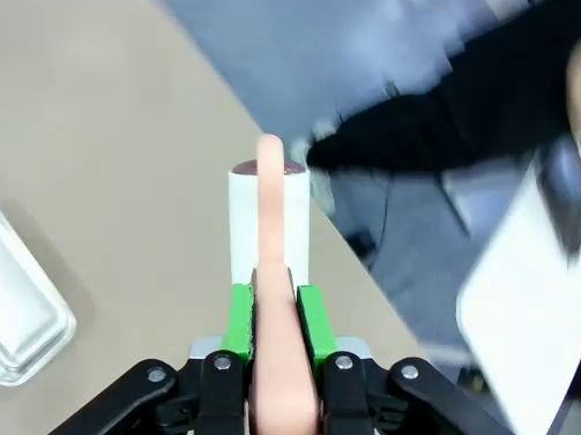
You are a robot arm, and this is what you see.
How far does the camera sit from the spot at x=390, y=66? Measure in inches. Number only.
74.6
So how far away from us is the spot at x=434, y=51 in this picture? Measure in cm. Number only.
208.9
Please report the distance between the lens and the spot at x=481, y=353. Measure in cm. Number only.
74.9
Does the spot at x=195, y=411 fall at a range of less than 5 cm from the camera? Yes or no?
No
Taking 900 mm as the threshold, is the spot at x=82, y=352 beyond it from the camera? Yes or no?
No
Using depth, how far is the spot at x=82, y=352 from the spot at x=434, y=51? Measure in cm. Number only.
223.1
